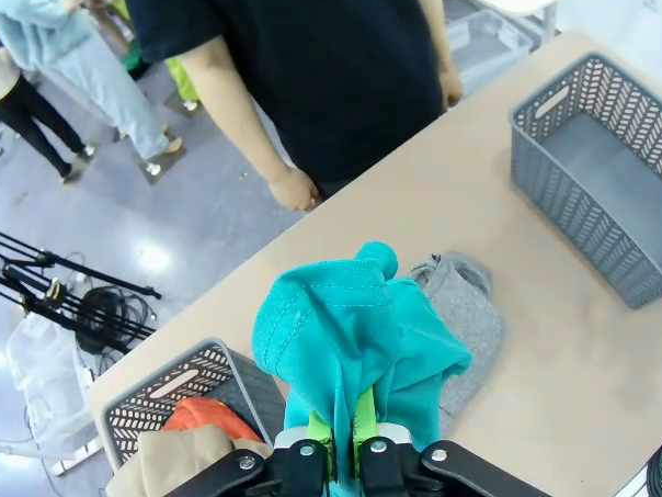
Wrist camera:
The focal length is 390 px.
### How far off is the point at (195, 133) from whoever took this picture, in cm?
It's roughly 209.3 cm from the lens.

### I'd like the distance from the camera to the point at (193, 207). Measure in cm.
Roughly 187.1 cm from the viewpoint.

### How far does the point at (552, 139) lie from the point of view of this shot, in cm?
About 53.6 cm from the camera.

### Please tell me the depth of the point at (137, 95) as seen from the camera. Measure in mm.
About 1698 mm from the camera.

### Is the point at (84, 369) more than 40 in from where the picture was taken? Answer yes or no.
Yes.

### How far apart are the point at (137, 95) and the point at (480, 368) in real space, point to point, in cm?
Around 191.8 cm.

